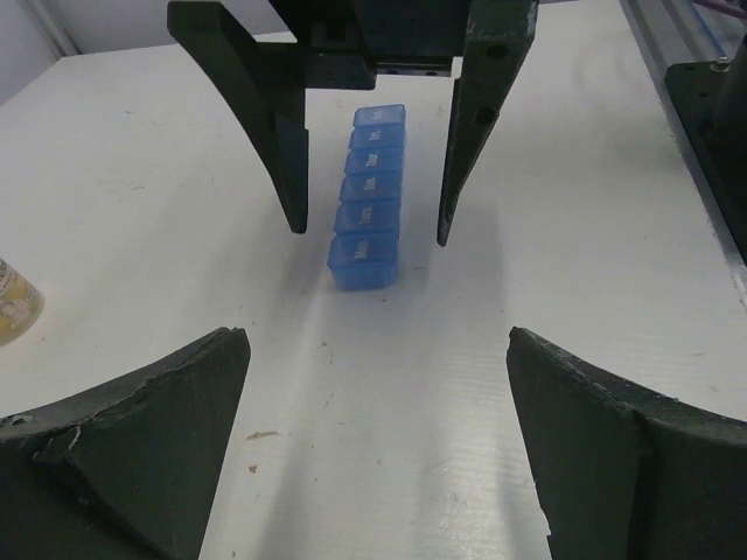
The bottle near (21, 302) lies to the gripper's left.
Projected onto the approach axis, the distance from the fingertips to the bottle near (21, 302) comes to 4 inches.
